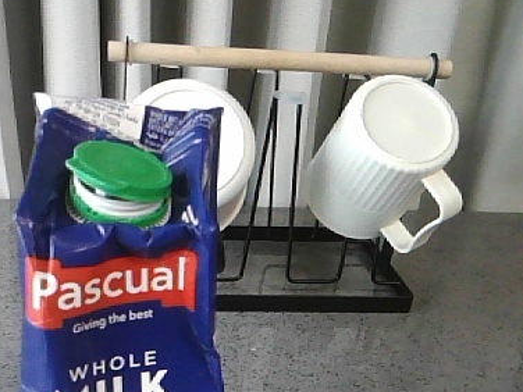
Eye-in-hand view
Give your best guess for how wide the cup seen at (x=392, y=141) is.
97 mm
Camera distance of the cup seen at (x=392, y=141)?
432 mm
